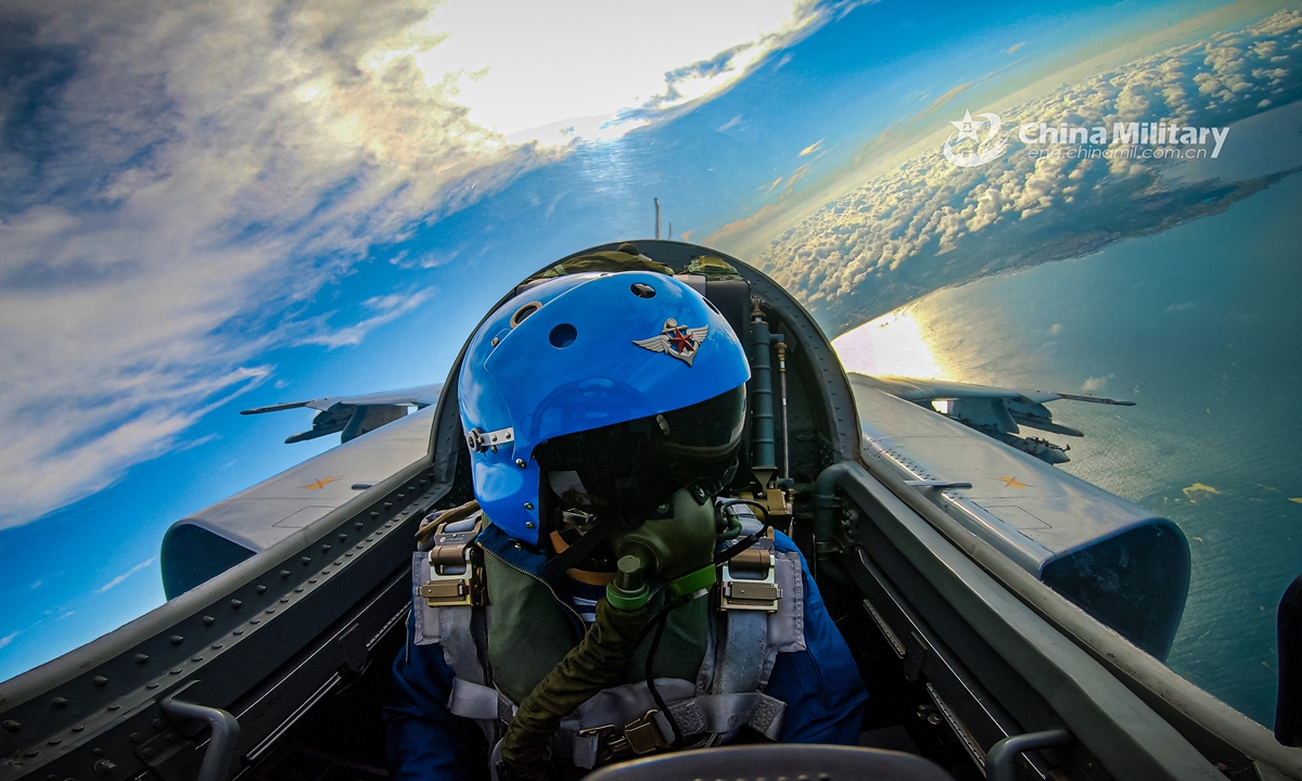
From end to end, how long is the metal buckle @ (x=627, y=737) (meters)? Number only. 0.077
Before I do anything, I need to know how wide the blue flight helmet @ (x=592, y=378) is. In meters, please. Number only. 0.260
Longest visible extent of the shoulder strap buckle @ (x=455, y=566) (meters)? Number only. 0.089
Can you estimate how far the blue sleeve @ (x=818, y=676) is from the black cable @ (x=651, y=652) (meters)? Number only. 0.174
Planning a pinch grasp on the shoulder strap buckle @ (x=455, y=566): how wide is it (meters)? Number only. 0.053
